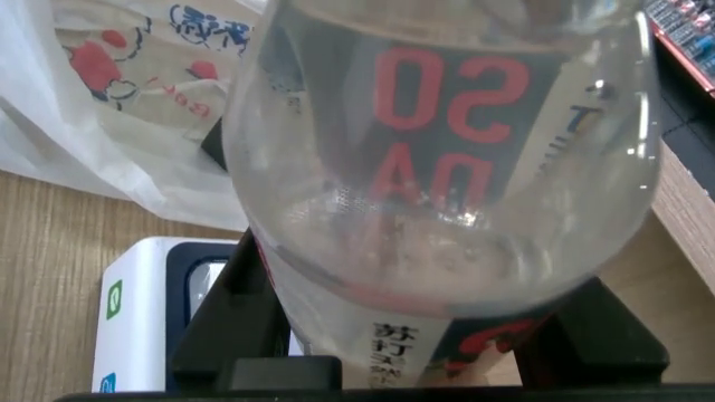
Input: How far does the camera sit from point x=30, y=361?
Output: Approx. 171 millimetres.
Input: Please report how much more distance separates the camera from point x=164, y=36 than from point x=140, y=198.
Output: Approx. 105 millimetres.
Input: distance camera point x=136, y=279
Output: Approx. 178 millimetres.
Input: distance camera point x=644, y=274
Output: Approx. 259 millimetres.
Input: distance camera point x=152, y=298
Output: Approx. 171 millimetres.
Input: What's the 3D distance point x=203, y=202 to point x=30, y=361?
Output: Approx. 120 millimetres.
Input: Along the viewing direction, how far away is point x=203, y=202?
Output: Approx. 254 millimetres.
Input: Measure point x=164, y=36 to point x=644, y=274, straight line.
Output: Approx. 423 millimetres.
